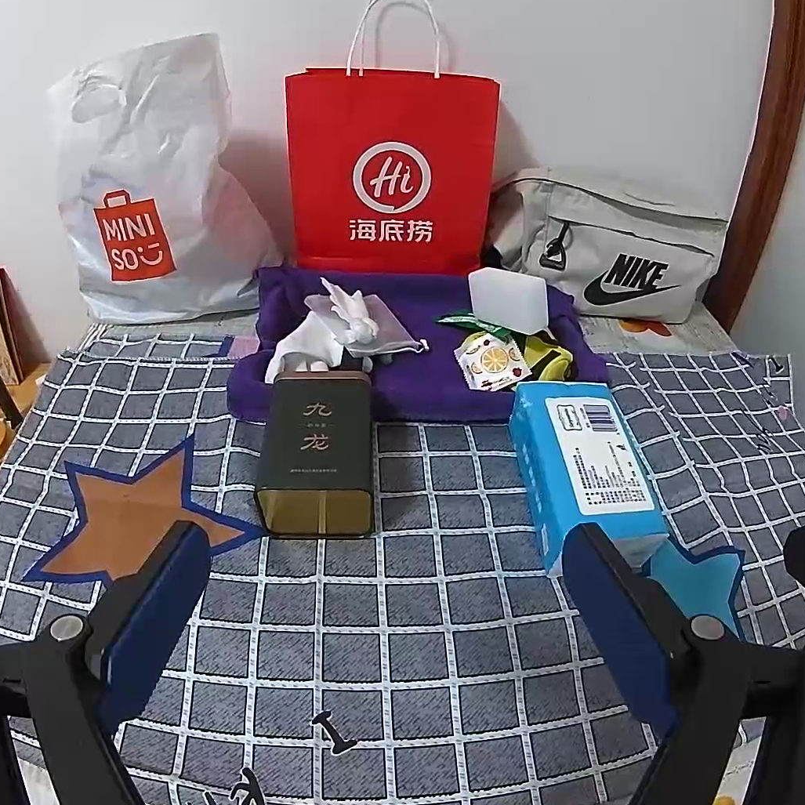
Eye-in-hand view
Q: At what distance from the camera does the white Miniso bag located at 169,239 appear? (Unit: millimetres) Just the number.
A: 439
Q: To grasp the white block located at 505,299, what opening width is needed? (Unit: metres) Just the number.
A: 0.054
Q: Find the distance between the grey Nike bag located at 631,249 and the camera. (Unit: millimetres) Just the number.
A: 533
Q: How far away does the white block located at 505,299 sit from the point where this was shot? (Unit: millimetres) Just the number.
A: 448
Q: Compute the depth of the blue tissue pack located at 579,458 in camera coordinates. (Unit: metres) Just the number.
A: 0.338
